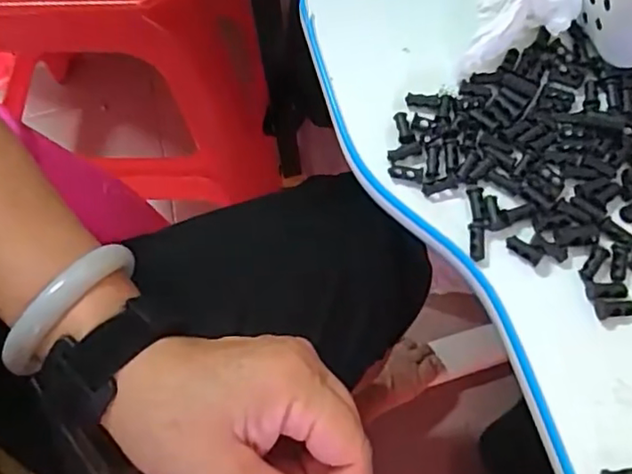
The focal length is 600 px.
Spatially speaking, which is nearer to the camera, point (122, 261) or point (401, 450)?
point (122, 261)

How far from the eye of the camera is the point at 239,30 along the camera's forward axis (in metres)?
0.732

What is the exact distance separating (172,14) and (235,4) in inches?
4.70

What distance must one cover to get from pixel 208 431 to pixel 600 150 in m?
0.217

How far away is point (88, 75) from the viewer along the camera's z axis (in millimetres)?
1060

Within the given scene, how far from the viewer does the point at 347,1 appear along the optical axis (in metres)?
0.341

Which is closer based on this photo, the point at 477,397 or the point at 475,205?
the point at 475,205

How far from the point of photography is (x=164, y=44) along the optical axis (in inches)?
24.59

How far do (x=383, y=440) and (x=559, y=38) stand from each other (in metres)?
0.684

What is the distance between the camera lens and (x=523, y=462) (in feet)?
2.707

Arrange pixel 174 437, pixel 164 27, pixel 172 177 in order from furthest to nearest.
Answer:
pixel 172 177 → pixel 164 27 → pixel 174 437

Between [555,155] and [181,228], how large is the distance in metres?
0.265

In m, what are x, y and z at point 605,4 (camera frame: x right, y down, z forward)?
(0.143, -0.115, 0.283)

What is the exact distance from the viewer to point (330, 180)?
0.464 m

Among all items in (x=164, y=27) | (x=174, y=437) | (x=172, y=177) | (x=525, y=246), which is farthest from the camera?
(x=172, y=177)

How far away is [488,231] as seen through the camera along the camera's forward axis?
0.907ft

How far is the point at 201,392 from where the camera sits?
0.246m

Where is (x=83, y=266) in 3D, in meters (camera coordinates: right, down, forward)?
(-0.102, 0.012, 0.272)

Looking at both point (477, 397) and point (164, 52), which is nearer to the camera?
point (164, 52)

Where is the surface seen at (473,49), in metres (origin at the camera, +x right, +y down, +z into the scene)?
(0.080, -0.096, 0.296)

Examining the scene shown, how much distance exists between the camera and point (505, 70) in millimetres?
306

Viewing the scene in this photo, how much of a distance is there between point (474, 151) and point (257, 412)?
0.154 metres

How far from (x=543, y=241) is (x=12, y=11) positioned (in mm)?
565
